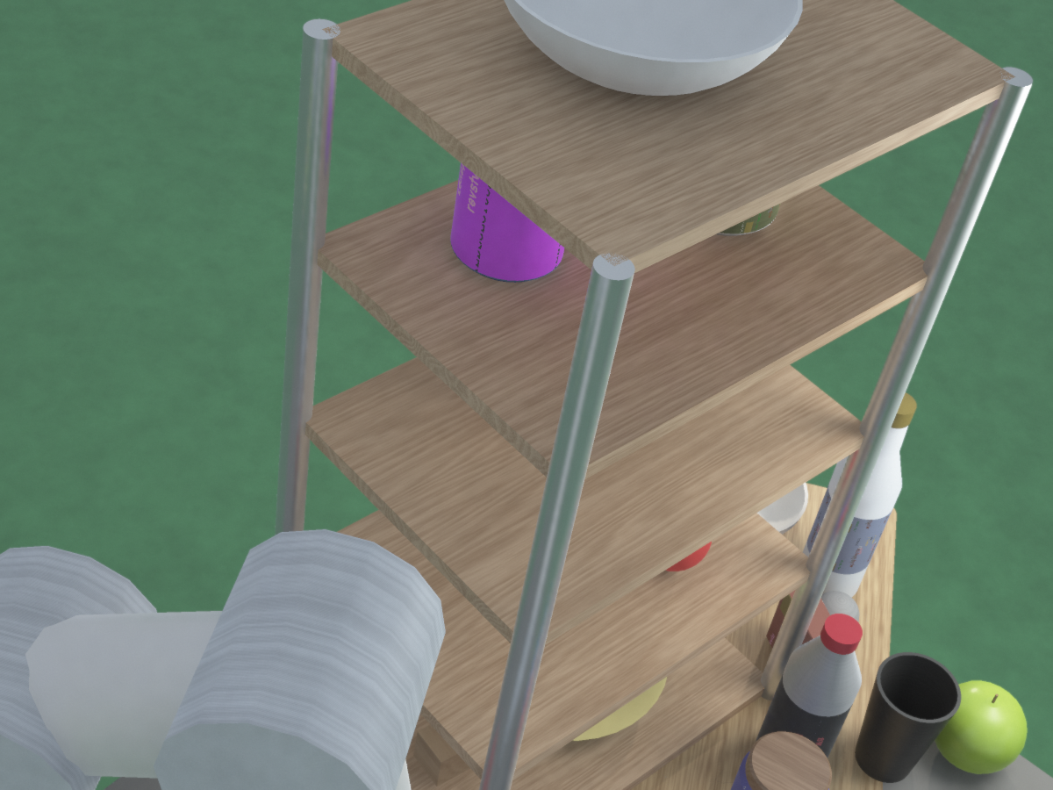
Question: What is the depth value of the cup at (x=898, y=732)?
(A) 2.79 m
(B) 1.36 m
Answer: B

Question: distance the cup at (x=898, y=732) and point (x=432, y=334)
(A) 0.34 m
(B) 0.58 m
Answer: B

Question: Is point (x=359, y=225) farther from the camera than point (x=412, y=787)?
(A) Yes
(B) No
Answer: B

